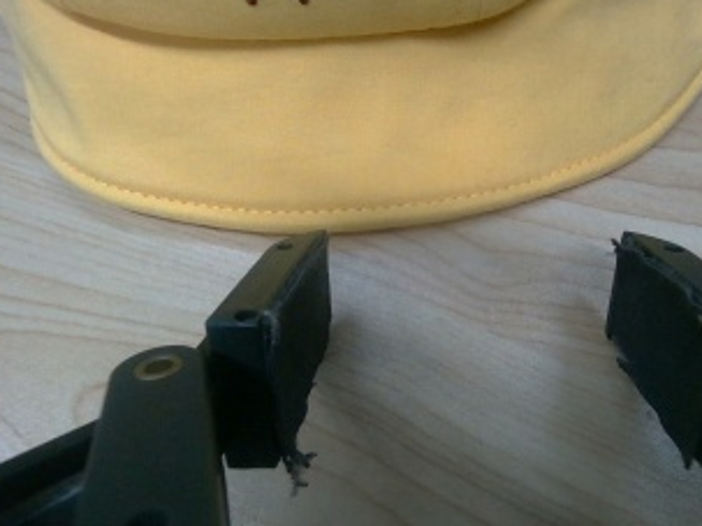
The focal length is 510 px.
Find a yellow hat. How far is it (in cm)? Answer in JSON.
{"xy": [337, 100], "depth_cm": 11.3}
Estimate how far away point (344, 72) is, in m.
0.112
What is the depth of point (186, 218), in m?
0.118
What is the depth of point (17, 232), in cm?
12.1
